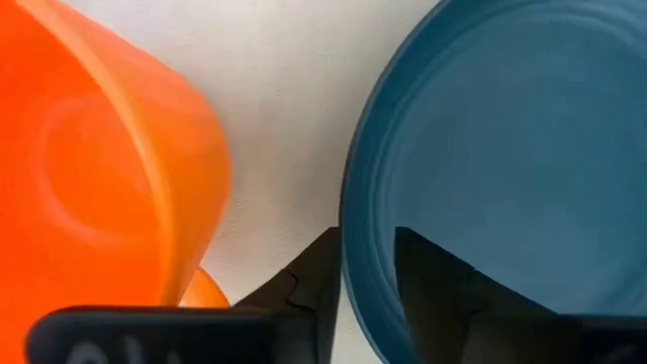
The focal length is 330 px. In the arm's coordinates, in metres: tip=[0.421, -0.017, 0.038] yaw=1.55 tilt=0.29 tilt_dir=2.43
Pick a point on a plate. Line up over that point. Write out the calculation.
Plate: at (506, 151)
Spot straight below the gripper: (347, 233)
Error right in the image ≈ 0.063 m
Error up in the image ≈ 0.030 m
Image right, in the arm's axes = (cos(yaw), sin(yaw)) = (cos(1.55), sin(1.55)) = (0.021, 1.000)
Image up, in the arm's axes = (-sin(yaw), cos(yaw)) = (-1.000, 0.021)
Move = error right · image right + error up · image up = 0.063 · (0.021, 1.000) + 0.030 · (-1.000, 0.021) = (-0.029, 0.064) m
New position = tip + move = (0.421, -0.017) + (-0.029, 0.064) = (0.392, 0.047) m
Length of the move = √((-0.029)² + 0.064²) = 0.070 m
Lined up before the move (within 0.02 m)? 0.070 ≥ 0.02, so no
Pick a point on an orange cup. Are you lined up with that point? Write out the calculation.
Orange cup: at (103, 171)
Spot straight below the gripper: (347, 233)
Error right in the image ≈ -0.092 m
Error up in the image ≈ 0.022 m
Image right, in the arm's axes = (cos(yaw), sin(yaw)) = (cos(1.55), sin(1.55)) = (0.021, 1.000)
Image up, in the arm's axes = (-sin(yaw), cos(yaw)) = (-1.000, 0.021)
Move = error right · image right + error up · image up = -0.092 · (0.021, 1.000) + 0.022 · (-1.000, 0.021) = (-0.024, -0.092) m
New position = tip + move = (0.421, -0.017) + (-0.024, -0.092) = (0.397, -0.109) m
Length of the move = √((-0.024)² + (-0.092)²) = 0.095 m
Lined up (within 0.02 m)? 0.095 ≥ 0.02, so no
